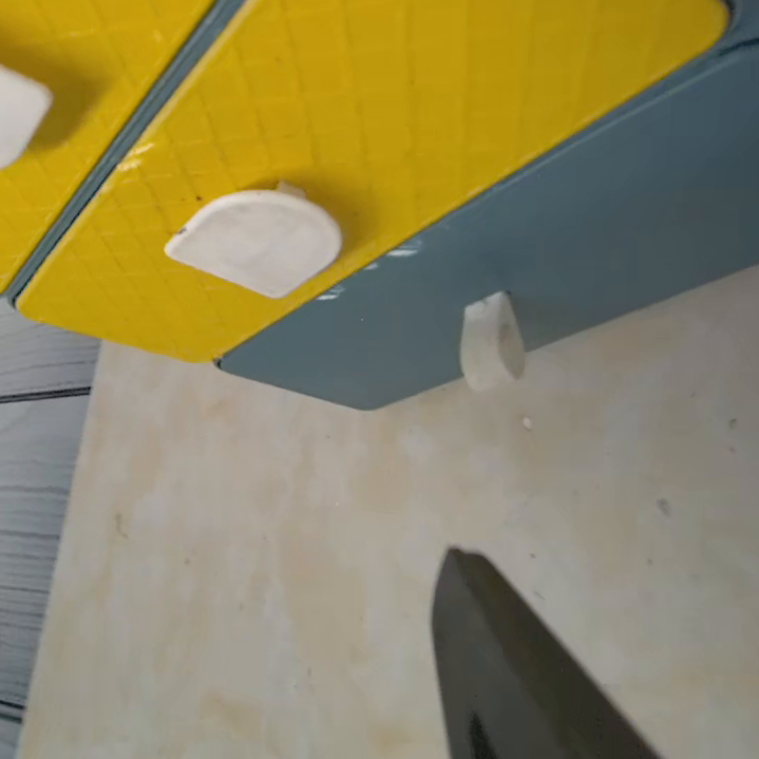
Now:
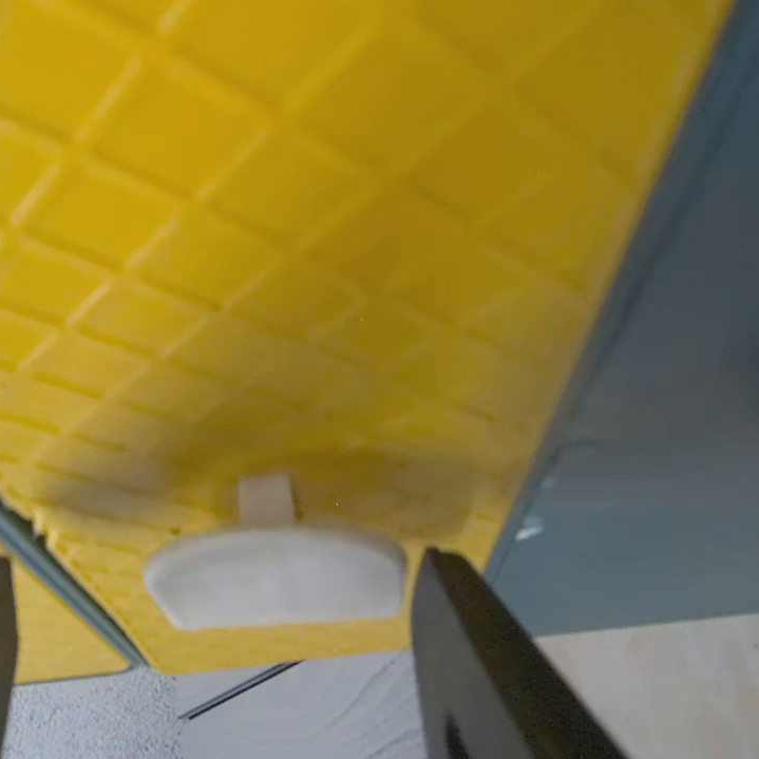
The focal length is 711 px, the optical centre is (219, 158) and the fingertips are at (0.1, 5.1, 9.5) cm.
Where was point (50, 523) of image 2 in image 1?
[143, 154]
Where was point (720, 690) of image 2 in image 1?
[286, 462]
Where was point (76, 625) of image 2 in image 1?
[31, 238]
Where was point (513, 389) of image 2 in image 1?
[437, 193]
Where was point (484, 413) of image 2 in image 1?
[419, 199]
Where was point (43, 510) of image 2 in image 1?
[157, 143]
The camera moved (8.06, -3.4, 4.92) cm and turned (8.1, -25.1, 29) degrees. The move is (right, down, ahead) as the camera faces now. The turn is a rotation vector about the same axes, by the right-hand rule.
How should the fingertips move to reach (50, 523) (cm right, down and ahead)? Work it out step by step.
Same point in image 1: (143, 154)
Lens distortion: small
With the camera's turn undone = (143, 154) rotated by (-8.1, 25.1, -29) degrees = (486, 213)
Shift in x = 486 - 50 = 436 px
Pixels from centre = 486 - 219 = 267 px
Depth = (focal length * move right - pixels from centre * move ahead) / shift = (711 * 8.06 - 267 * 4.92) / 436 = (5730.66 - 1313.64) / 436 = 4417.02 / 436 = 10.1 cm
Right of the camera ~ -2.4 cm
Down from the camera ~ 4.8 cm
Offset = (right, down, depth) - fingertips = (-2.4, 4.8, 10.1) - (0.1, 5.1, 9.5) = (-2.5, -0.3, 0.6) cm
Between the fingers? maybe
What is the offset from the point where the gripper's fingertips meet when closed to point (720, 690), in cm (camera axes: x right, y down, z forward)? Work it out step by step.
Same point in image 1: (286, 462)
Lens distortion: small
With the camera's turn undone = (286, 462) rotated by (-8.1, 25.1, -29) degrees = (873, 483)
Shift in y = 483 - 690 = -207 px
Pixels from centre = 483 - 158 = 325 px
Depth = (focal length * move down - pixels from centre * move ahead) / shift = (711 * (-3.4) - 325 * 4.92) / (-207) = (-2417.4 - 1599) / (-207) = -4016.4 / (-207) = 19.4 cm
Right of the camera ~ 13.7 cm
Down from the camera ~ 13.5 cm
Offset = (right, down, depth) - fingertips = (13.7, 13.5, 19.4) - (0.1, 5.1, 9.5) = (13.6, 8.4, 9.9) cm
Between the fingers? no
